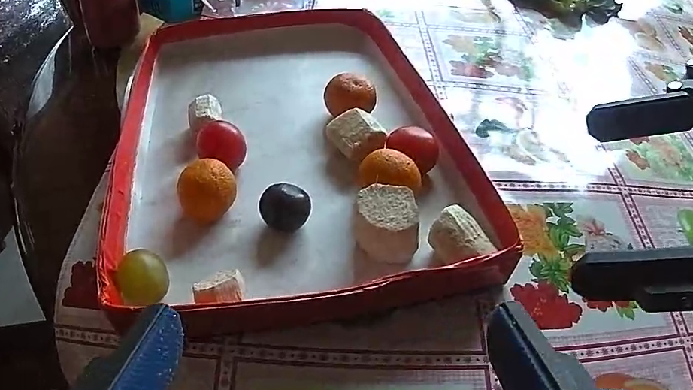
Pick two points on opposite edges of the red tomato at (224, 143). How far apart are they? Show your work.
True size ~ 3.2 cm
Edge pixels: (197, 133), (246, 152)
Size in pixels = sqrt((246 - 197)**2 + (152 - 133)**2) = 53 px
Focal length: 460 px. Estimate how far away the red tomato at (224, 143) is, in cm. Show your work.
Depth = focal length * true size / size in pixels = 460 * 3.2 / 53 = 27.8 cm
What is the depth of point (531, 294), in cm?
22.6
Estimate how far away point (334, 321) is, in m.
0.21
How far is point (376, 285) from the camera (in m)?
0.19
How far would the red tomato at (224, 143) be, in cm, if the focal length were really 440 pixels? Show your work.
Depth = focal length * true size / size in pixels = 440 * 3.2 / 53 = 26.6 cm
